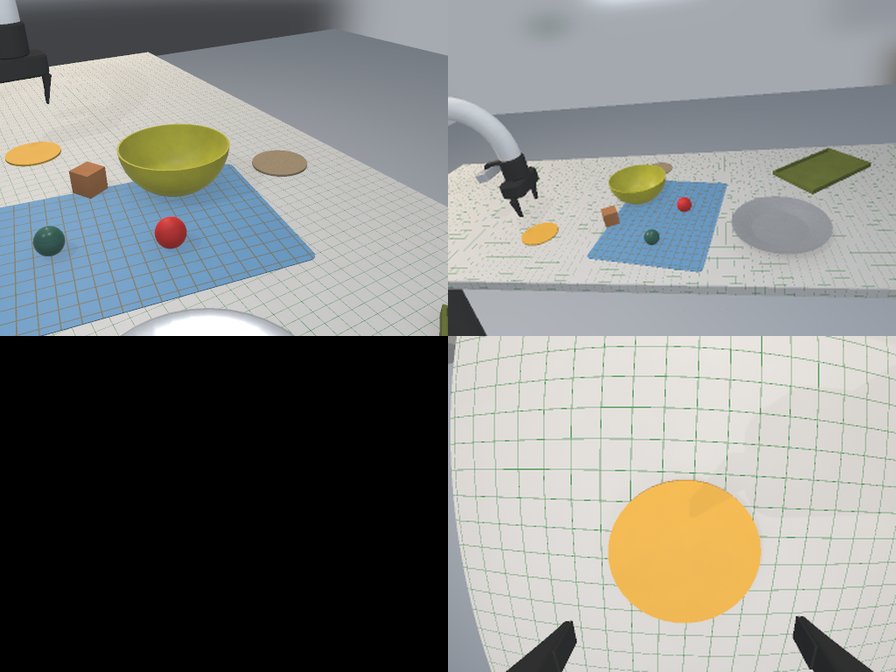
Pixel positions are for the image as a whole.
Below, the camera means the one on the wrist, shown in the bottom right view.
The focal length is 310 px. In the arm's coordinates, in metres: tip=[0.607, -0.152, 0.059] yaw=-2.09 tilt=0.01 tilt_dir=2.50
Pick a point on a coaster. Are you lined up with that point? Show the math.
Coaster: at (684, 551)
Where the gripper would land: (683, 553)
Gap right in the picture ≈ 0.000 m
Gap up in the picture ≈ 0.001 m
Picture right, in the arm's axes = (cos(yaw), sin(yaw)) = (cos(-2.09), sin(-2.09)) = (-0.496, -0.868)
Picture up, in the arm's axes = (-sin(yaw), cos(yaw)) = (0.868, -0.496)
Move = gap right × picture right + gap up × picture up = 0.000 × (-0.496, -0.868) + 0.001 × (0.868, -0.496) = (0.001, 0.000) m
Target = tip + move = (0.607, -0.152) + (0.001, 0.000) = (0.608, -0.152) m
Length of the move = √(0.001² + 0.000²) = 0.001 m
Lined up (within 0.02 m)? 0.001 < 0.02, so yes
